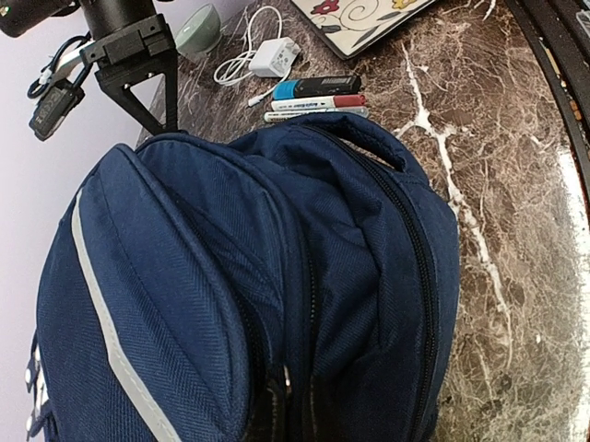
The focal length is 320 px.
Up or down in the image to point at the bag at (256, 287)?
Up.
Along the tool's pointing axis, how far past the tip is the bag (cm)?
3.3cm.
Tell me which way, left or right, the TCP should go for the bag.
Left.
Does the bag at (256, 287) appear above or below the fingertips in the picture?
Above.
